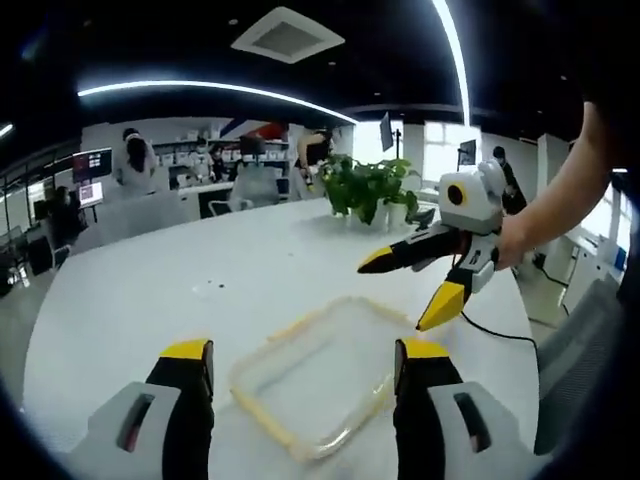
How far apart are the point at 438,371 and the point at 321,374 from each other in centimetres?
19.6

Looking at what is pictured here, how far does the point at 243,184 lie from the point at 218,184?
68.2 cm

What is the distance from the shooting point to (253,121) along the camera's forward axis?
4717mm

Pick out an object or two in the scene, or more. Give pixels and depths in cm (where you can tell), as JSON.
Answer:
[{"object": "potted plant", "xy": [370, 190], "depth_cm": 67.4}, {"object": "clear plastic food container", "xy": [320, 372]}, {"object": "grey chair", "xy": [580, 350]}, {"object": "white table", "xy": [180, 270], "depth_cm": 43.7}, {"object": "black cable", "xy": [500, 335]}]

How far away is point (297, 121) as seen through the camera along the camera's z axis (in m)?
5.128

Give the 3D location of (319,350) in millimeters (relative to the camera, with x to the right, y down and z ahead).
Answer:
(8, 142, 253)

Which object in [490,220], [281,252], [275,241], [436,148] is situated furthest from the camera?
[436,148]

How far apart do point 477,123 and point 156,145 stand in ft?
24.827

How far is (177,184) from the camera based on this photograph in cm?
400.3

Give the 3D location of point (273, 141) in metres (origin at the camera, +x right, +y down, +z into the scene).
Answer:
(-1.048, -2.636, 5.088)

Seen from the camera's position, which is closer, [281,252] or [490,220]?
[490,220]

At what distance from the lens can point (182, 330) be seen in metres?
0.260

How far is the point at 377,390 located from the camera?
0.188 meters

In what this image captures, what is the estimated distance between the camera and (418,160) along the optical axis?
15.507ft

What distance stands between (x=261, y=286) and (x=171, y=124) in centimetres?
532.2

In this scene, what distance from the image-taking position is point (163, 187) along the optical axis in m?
2.400

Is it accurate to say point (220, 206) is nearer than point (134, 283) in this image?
No

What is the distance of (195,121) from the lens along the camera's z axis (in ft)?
12.936
